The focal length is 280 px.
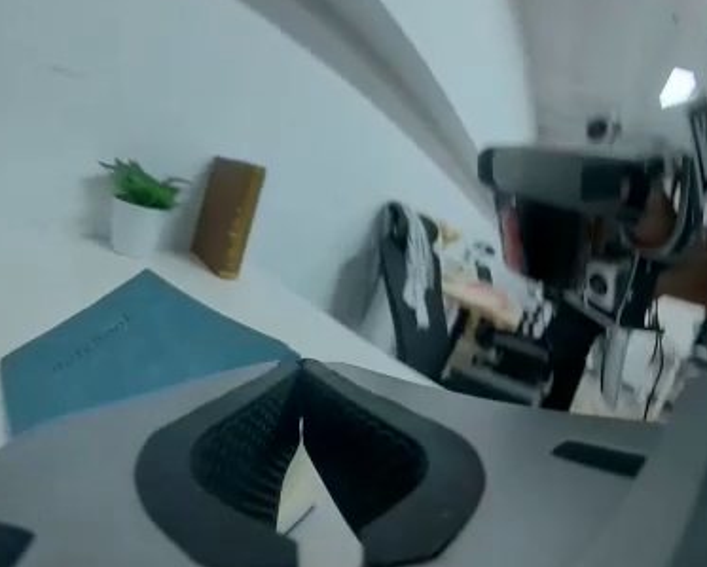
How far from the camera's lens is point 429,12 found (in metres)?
0.67

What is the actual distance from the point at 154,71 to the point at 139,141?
140 millimetres

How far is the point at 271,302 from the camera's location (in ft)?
1.66

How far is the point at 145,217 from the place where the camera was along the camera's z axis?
38.2 centimetres

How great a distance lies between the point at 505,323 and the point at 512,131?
1.48m

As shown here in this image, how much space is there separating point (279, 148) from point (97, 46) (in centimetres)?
47.0

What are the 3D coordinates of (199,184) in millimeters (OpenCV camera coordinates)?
(-326, -204, 525)

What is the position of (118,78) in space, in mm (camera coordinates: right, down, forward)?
(-395, -341, 299)

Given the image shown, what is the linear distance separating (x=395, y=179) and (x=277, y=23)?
782 mm

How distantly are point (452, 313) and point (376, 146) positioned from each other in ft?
3.69

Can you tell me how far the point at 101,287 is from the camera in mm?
297

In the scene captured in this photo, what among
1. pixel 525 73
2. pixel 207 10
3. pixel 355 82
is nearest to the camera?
pixel 207 10

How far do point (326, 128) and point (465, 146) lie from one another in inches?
40.99

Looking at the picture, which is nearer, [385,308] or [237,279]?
[237,279]

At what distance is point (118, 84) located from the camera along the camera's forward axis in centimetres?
30.4

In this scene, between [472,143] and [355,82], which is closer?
[355,82]

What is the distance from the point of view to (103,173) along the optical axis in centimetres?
36.0

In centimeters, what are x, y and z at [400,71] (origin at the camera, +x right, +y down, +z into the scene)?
(20.1, -72.3, 83.9)

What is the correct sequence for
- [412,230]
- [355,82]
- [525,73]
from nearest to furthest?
[355,82] → [412,230] → [525,73]

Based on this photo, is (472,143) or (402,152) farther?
(472,143)

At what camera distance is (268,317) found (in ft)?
1.48

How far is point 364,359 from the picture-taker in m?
0.45

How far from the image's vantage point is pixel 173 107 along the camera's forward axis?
40.4cm
